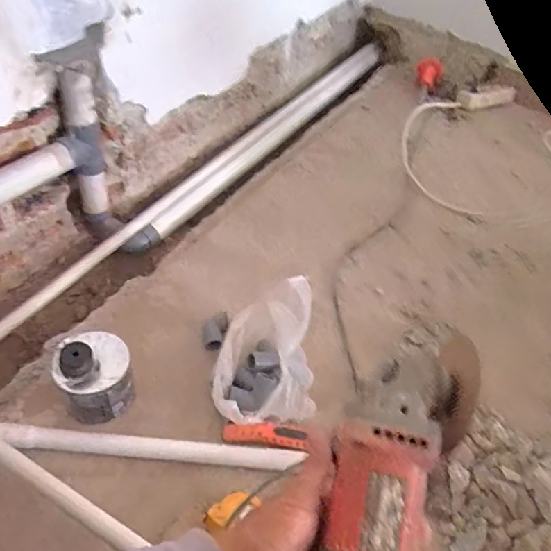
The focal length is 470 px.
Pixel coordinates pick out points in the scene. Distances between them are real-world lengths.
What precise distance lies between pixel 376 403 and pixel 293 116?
1187 mm

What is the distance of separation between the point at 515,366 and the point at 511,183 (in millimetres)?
540

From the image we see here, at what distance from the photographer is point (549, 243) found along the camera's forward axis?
43.45 inches

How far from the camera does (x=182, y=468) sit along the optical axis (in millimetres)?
641

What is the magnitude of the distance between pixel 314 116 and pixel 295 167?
359 mm

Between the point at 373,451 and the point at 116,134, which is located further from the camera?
the point at 116,134

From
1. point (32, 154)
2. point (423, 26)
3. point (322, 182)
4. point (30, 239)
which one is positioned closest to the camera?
point (32, 154)

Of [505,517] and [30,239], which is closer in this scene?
[505,517]

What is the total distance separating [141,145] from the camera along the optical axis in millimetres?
992

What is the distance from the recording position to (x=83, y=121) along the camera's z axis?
80.0 centimetres

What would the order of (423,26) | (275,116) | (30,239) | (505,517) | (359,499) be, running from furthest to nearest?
(423,26) → (275,116) → (30,239) → (505,517) → (359,499)

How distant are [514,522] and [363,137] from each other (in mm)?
964

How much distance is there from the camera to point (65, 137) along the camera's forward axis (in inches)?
31.30

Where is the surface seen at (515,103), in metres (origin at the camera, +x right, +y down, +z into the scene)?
(0.783, -0.561, 1.530)

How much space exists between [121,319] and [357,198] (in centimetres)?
59.8

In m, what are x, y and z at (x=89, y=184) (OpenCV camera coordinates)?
(-0.352, -0.171, 0.889)

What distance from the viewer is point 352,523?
0.998 feet

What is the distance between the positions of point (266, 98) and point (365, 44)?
23.35 inches

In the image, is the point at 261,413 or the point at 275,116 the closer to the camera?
the point at 261,413

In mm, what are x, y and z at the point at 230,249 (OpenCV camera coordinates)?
(-89, -52, 935)

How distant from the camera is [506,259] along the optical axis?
102.3 centimetres

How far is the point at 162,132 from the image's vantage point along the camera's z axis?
40.49 inches

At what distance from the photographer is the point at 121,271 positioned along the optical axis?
1.011 m
